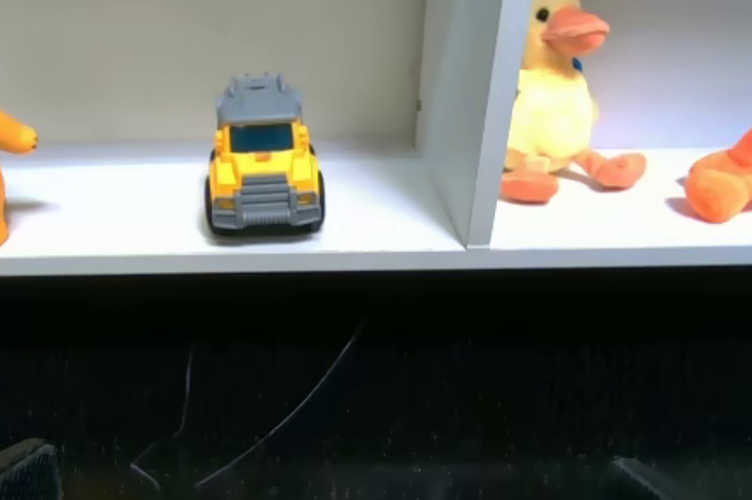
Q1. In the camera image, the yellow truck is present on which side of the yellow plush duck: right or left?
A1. Left

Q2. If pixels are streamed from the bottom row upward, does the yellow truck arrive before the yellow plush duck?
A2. Yes

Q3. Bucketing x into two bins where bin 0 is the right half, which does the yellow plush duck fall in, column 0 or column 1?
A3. Column 0

